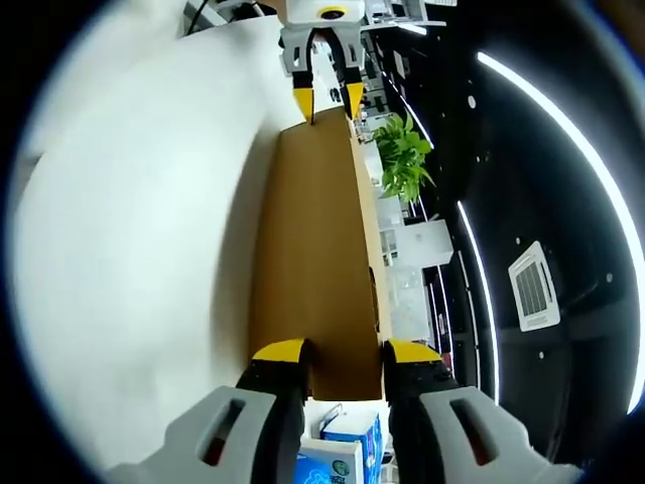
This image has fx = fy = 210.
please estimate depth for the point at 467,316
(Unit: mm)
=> Somewhere near 4354 millimeters.
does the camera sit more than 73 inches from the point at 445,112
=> Yes.
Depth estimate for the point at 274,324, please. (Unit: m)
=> 0.132 meters, roughly.
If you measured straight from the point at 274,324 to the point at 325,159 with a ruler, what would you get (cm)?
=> They're about 13.7 centimeters apart.
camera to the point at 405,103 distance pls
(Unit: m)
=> The camera is 4.448 meters from the point at 405,103.
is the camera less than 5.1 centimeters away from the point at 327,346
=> No.
